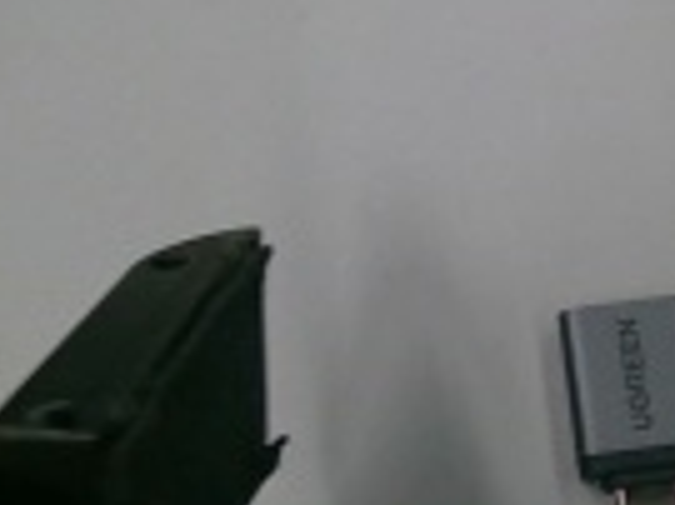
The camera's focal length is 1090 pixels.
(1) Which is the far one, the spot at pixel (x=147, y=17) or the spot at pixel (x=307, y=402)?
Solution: the spot at pixel (x=147, y=17)
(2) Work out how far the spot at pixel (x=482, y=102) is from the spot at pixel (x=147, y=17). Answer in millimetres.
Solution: roughly 47 mm
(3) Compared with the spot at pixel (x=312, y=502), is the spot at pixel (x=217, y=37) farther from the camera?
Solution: yes
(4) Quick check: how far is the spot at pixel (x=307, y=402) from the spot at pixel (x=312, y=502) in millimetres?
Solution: roughly 11 mm
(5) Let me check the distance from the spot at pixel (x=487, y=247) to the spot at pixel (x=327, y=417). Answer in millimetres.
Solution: roughly 27 mm
